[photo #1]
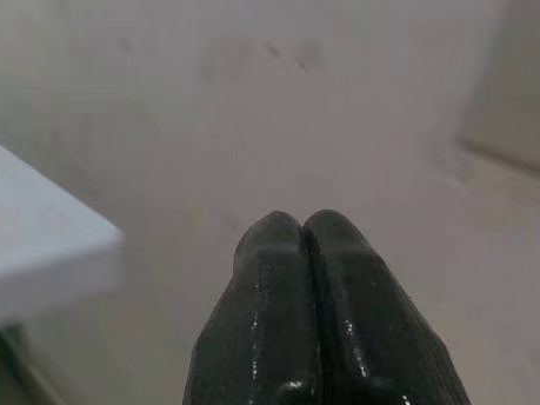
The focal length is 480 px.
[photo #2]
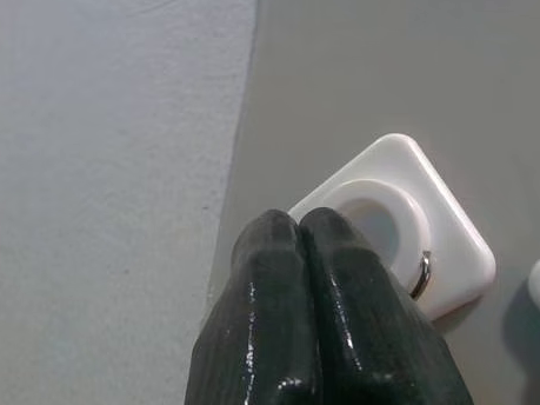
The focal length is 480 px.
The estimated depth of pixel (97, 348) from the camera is 17.6cm.
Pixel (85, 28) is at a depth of 23.1cm.
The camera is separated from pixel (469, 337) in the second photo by 9.4cm.
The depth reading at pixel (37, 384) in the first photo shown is 99.5cm.
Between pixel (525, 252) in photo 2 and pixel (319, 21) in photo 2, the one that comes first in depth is pixel (525, 252) in photo 2.
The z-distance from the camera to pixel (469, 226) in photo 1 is 35.3cm.
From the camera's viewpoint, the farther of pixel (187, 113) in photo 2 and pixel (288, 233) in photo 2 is pixel (187, 113) in photo 2.
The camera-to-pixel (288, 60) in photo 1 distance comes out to 42.8cm.
